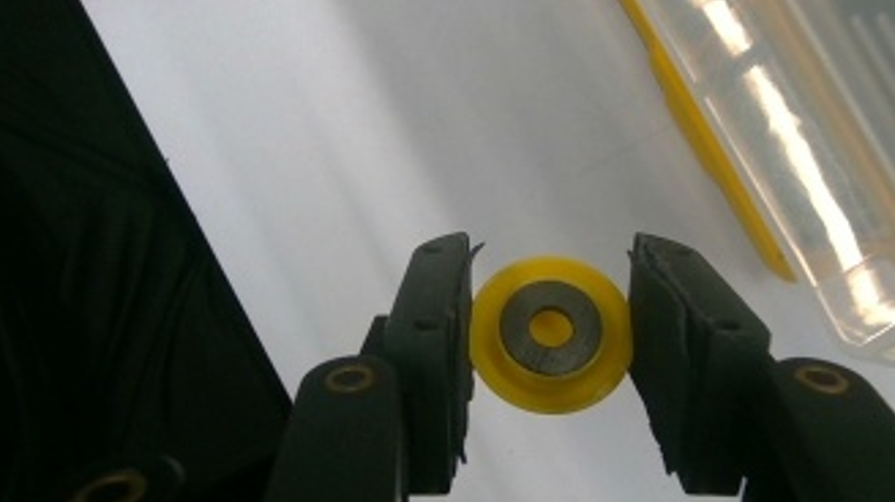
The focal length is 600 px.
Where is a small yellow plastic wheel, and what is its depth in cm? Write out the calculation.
Pixel: (549, 339)
Opposite edges: (551, 257), (551, 413)
Apparent span = 413 - 257 = 156 px
Physical span: about 2.3 cm
Depth = focal length * physical span / apparent span = 600 * 2.3 / 156 = 8.8 cm
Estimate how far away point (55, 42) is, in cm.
39.6
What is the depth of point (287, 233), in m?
0.348
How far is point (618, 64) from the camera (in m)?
0.363
